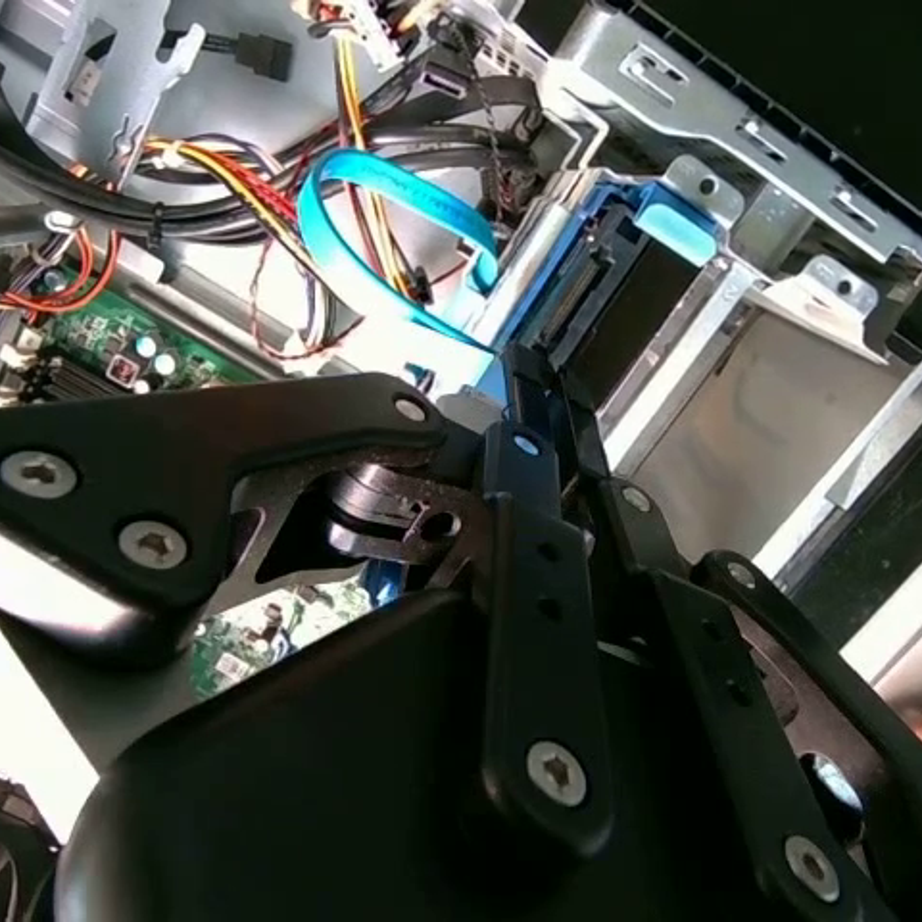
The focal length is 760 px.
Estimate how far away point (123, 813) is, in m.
0.055
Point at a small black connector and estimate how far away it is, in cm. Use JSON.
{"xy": [262, 52], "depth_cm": 27.8}
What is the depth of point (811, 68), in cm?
12.9
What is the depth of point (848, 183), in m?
0.140
